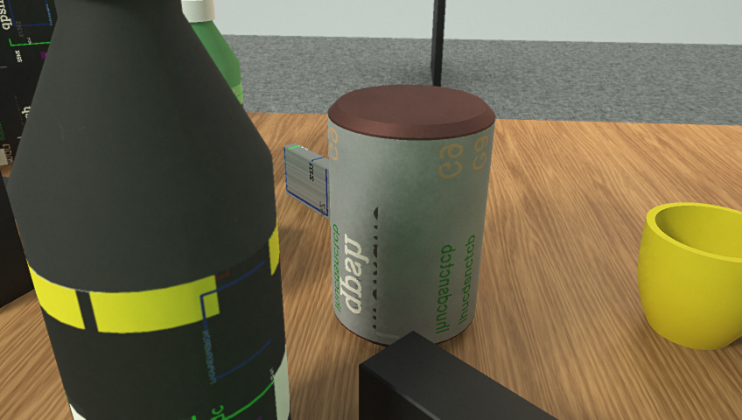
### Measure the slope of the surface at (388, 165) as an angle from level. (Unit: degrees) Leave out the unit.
90

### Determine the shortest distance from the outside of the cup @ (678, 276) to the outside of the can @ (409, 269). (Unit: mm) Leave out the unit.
77

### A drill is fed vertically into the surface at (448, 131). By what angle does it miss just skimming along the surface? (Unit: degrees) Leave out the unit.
44

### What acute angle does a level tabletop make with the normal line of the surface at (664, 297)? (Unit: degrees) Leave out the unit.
9

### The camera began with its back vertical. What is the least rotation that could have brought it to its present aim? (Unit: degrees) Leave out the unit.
26

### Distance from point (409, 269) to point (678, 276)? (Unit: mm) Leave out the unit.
121

